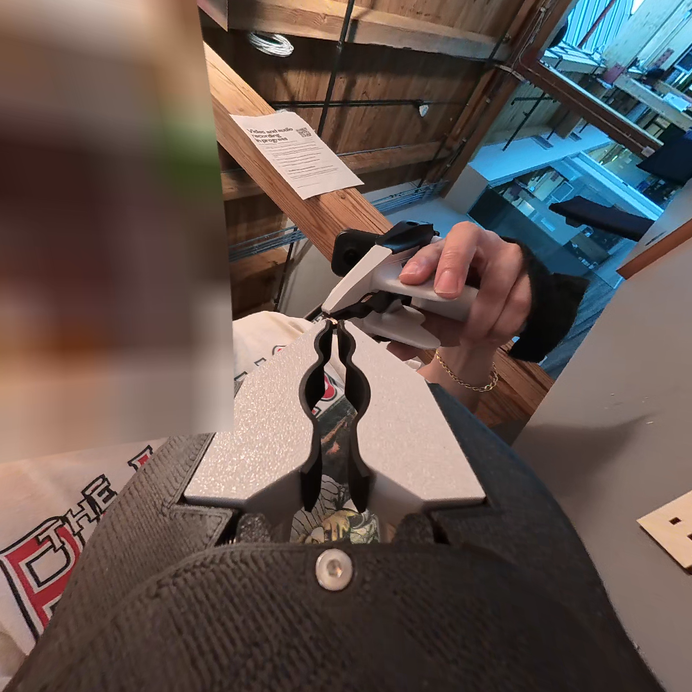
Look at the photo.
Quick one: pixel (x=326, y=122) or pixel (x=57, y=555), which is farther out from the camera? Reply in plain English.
Comparing pixel (x=57, y=555) with pixel (x=326, y=122), the object at greater depth is pixel (x=326, y=122).
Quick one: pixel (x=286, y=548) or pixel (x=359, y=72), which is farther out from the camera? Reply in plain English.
Comparing pixel (x=359, y=72) with pixel (x=286, y=548), the object at greater depth is pixel (x=359, y=72).
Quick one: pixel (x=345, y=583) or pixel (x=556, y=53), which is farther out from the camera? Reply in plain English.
Comparing pixel (x=556, y=53) with pixel (x=345, y=583), the object at greater depth is pixel (x=556, y=53).
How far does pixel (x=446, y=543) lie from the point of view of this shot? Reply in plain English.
From the lens, pixel (x=446, y=543) is about 58 mm away.
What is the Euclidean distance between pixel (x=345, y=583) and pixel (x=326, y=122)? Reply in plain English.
Measured point to point, pixel (x=345, y=583) and pixel (x=326, y=122) are 4038 mm apart.
